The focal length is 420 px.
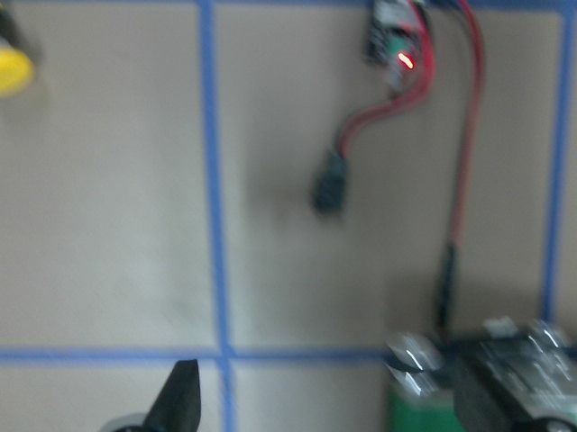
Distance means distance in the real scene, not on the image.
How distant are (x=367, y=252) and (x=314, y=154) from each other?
7.9cm

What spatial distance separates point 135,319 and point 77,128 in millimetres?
138

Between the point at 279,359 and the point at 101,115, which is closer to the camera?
the point at 101,115

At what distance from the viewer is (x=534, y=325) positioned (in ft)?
1.01

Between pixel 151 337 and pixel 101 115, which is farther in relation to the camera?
pixel 151 337

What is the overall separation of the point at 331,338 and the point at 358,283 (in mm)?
46

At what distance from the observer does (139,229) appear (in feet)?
0.95

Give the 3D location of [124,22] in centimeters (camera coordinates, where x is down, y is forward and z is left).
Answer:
(-12.5, 26.8, 10.6)

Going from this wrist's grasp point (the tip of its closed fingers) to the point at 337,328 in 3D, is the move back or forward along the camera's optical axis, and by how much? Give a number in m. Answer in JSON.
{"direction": "forward", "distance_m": 0.144}

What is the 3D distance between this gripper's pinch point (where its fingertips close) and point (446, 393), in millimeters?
117

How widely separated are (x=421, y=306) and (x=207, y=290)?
15.4 centimetres

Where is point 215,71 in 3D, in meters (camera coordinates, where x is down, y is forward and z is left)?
(-0.096, 0.274, 0.049)

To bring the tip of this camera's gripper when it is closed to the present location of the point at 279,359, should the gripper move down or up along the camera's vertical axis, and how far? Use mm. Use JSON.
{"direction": "down", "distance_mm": 47}

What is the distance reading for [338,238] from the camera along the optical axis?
294 millimetres

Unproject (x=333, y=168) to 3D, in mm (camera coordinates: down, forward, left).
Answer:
(-32, 276, -28)

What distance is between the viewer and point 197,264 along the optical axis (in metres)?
0.29

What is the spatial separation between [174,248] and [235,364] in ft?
0.32

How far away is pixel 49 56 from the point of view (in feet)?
0.88

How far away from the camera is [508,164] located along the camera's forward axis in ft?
0.95

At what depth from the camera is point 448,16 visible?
0.896 feet

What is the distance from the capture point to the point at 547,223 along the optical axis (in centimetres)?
29.8

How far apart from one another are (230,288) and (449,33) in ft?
0.75

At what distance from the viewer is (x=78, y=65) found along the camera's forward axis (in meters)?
0.27

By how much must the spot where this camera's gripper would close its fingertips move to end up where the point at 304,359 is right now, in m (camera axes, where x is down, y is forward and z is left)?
(0.047, 0.148, 0.003)

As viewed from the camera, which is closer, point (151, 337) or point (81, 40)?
point (81, 40)
